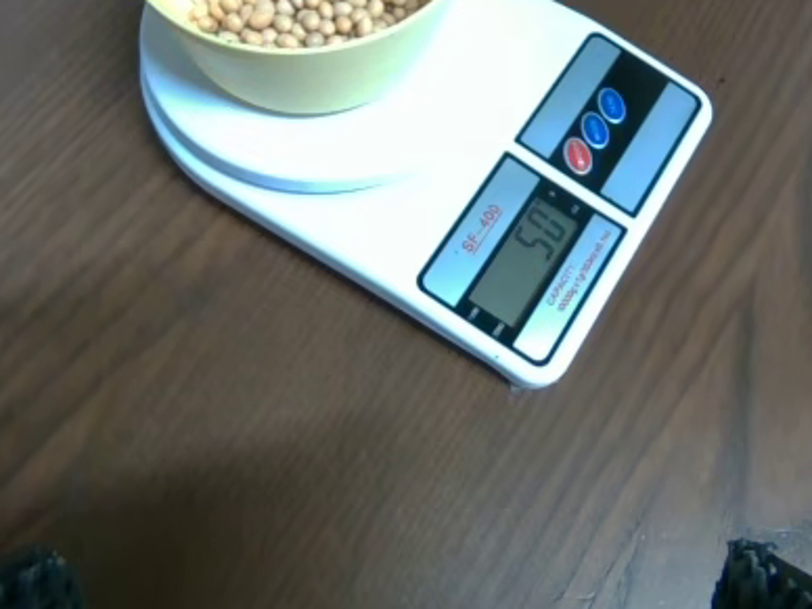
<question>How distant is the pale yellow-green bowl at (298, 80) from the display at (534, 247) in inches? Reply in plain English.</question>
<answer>About 4 inches, straight-line.</answer>
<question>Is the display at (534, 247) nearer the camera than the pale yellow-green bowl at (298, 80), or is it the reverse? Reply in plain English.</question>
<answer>The pale yellow-green bowl sits closer.</answer>
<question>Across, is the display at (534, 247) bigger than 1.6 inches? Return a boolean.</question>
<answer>false</answer>
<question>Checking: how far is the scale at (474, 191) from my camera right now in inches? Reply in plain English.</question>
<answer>That's 10 inches.</answer>
